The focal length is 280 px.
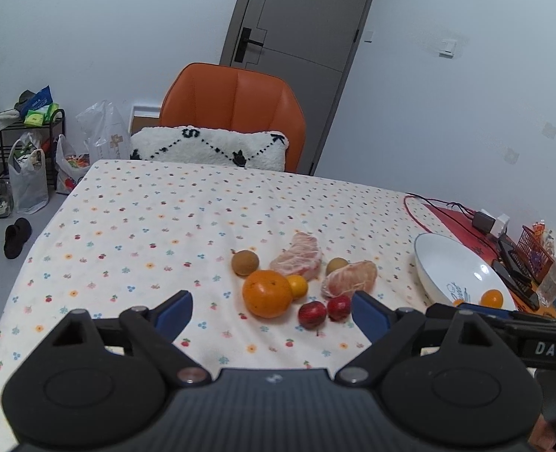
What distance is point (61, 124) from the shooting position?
1281mm

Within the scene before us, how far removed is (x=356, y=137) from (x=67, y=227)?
67.29 inches

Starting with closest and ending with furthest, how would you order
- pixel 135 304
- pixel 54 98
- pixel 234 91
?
pixel 135 304
pixel 234 91
pixel 54 98

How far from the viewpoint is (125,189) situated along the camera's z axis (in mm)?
336

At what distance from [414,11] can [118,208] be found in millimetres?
1749

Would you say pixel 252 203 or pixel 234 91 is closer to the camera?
pixel 252 203

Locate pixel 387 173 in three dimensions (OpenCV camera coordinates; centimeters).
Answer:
(59.6, -28.5, 140.8)

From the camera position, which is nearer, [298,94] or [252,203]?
[252,203]

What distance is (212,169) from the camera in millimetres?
455

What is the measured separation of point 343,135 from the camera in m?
1.802

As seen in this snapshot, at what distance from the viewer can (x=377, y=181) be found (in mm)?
1478

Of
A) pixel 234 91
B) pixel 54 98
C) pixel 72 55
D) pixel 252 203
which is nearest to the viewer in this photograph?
pixel 252 203

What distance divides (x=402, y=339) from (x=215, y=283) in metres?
0.203

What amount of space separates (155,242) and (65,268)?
0.103 metres

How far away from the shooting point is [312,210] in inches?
16.97

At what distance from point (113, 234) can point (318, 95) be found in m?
1.856

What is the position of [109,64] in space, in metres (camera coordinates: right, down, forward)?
(-1.036, -1.005, 1.255)

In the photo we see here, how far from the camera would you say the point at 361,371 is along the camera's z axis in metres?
0.061

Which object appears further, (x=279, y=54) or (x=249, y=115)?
(x=279, y=54)

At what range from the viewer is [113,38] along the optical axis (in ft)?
3.807

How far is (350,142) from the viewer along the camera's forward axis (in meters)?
1.730

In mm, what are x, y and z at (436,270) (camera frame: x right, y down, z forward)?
(243, 67, 371)

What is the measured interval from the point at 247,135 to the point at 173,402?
83.5cm
